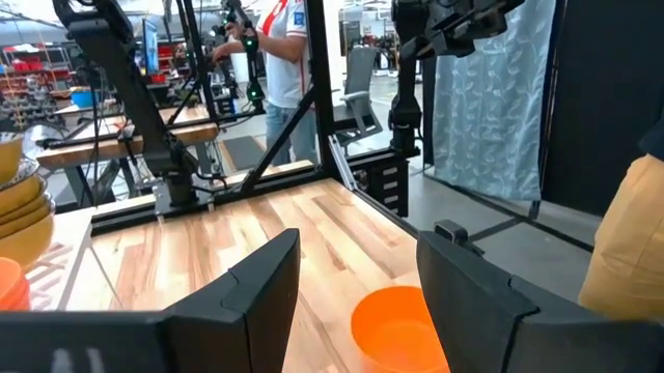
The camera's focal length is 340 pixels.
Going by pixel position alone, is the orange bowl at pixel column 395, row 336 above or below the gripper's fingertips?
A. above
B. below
B. below
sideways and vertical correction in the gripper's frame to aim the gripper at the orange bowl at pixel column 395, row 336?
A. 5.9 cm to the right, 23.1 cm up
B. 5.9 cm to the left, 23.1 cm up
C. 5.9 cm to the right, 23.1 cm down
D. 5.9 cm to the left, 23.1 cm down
C. 5.9 cm to the right, 23.1 cm down
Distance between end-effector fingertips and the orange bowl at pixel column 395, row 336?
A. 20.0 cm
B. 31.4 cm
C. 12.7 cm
B. 31.4 cm
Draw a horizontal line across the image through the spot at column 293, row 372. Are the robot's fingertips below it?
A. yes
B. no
B. no
